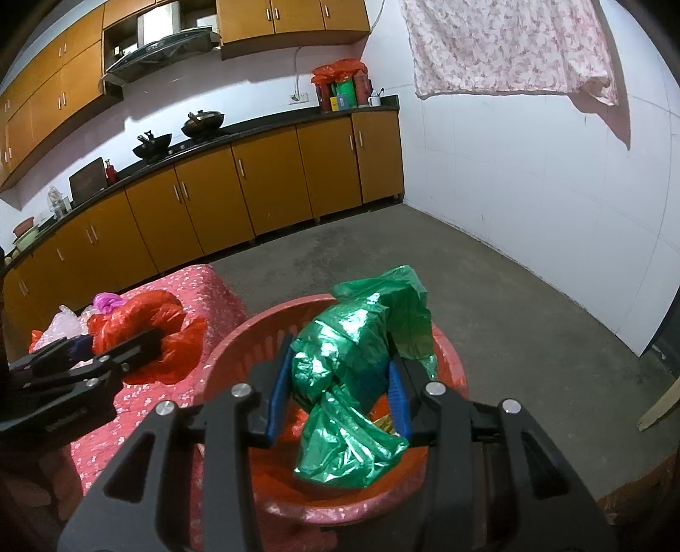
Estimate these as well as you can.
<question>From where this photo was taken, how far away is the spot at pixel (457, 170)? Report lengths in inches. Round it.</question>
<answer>50 inches</answer>
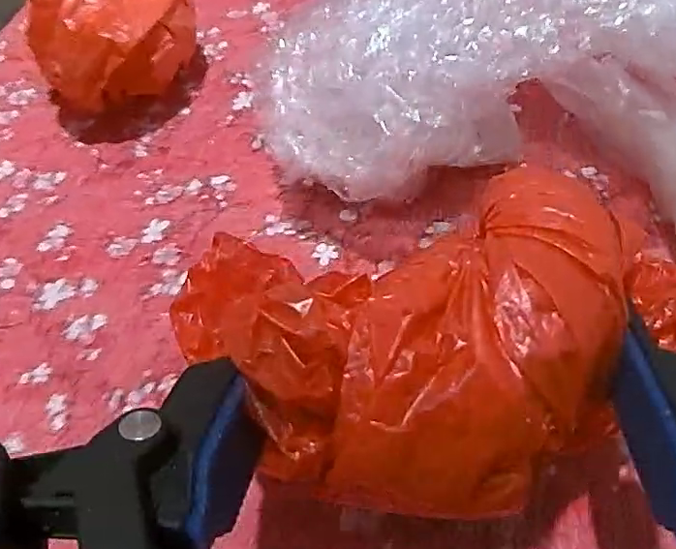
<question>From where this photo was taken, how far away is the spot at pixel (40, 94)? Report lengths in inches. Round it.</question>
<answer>9 inches</answer>
